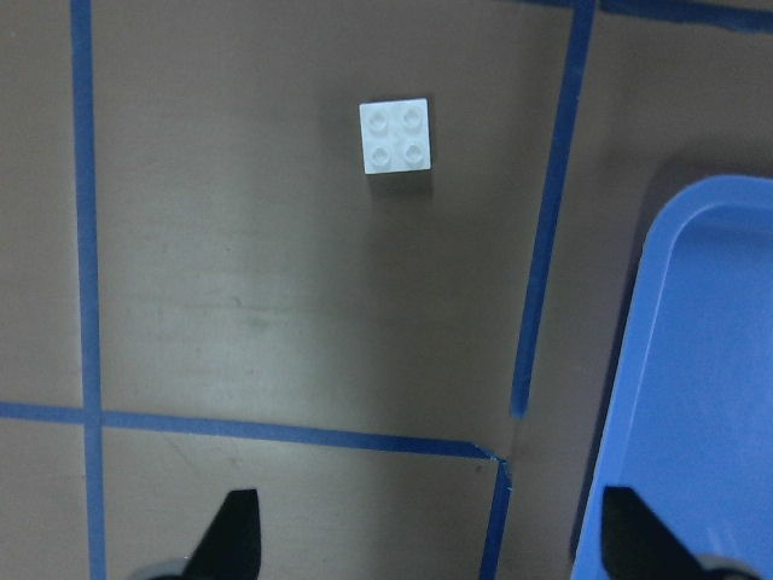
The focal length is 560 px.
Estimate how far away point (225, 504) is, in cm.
13.5
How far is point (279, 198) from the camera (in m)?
0.294
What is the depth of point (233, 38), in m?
0.275
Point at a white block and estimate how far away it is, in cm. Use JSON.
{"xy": [393, 126], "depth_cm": 28.0}
